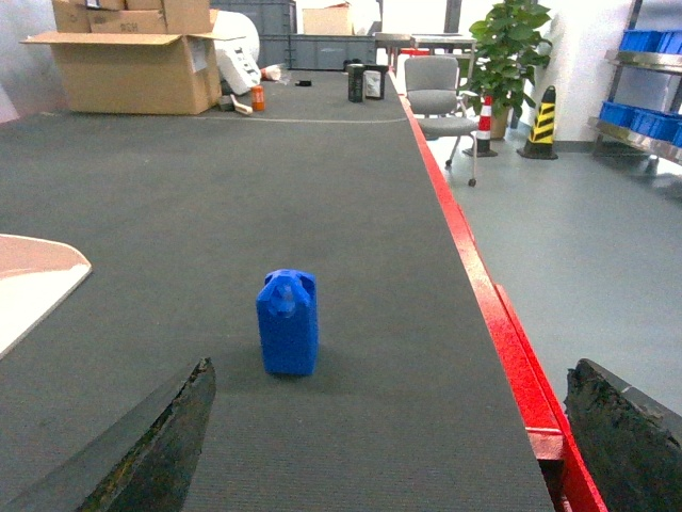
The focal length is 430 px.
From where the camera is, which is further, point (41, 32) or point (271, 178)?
point (41, 32)

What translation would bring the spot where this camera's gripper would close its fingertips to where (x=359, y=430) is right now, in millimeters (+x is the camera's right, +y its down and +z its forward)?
(2, 111, 246)

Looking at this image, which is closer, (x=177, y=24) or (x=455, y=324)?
(x=455, y=324)

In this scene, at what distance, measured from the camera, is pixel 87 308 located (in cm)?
49.4

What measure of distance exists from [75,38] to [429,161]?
45.54 inches

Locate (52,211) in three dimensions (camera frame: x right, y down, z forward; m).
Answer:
(-0.515, -0.095, 0.746)

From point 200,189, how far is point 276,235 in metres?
0.278

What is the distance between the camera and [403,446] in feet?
1.093

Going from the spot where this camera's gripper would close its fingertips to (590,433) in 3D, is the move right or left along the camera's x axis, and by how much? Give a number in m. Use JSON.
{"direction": "right", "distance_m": 0.044}

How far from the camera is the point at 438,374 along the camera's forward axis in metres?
0.401

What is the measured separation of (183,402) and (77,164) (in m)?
1.115

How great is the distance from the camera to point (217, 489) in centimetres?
30.3

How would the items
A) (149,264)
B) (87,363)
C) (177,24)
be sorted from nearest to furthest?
1. (87,363)
2. (149,264)
3. (177,24)

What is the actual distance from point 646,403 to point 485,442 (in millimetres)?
283

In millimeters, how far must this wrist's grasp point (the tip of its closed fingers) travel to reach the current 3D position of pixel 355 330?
362

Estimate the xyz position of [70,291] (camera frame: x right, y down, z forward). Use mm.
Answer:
(-339, 32, 523)

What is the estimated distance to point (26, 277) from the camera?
54.6 cm

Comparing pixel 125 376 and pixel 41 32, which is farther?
pixel 41 32

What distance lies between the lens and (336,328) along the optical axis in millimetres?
464

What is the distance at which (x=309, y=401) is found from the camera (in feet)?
1.222

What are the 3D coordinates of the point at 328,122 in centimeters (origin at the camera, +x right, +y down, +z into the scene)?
(-6.0, -47.8, 141.8)

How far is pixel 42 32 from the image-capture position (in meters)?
1.479

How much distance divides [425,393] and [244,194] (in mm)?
581

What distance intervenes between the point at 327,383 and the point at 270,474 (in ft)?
0.323

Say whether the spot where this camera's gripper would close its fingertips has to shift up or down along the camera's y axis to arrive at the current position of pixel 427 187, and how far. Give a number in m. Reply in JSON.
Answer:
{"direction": "up", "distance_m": 0.185}

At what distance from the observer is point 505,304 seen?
509mm

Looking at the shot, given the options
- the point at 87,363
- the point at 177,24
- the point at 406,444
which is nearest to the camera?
the point at 406,444
